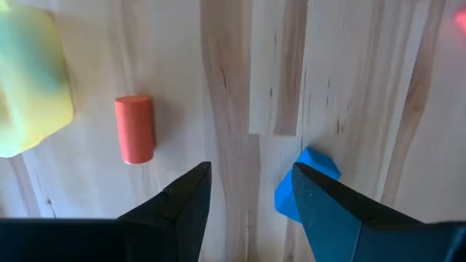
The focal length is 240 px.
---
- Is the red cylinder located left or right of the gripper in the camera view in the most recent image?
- left
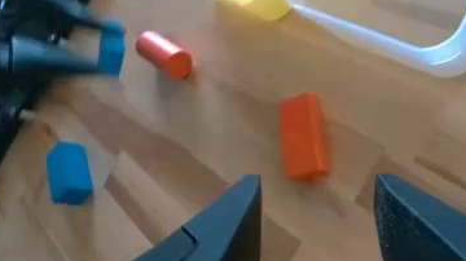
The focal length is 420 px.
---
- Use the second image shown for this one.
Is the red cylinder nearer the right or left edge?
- left
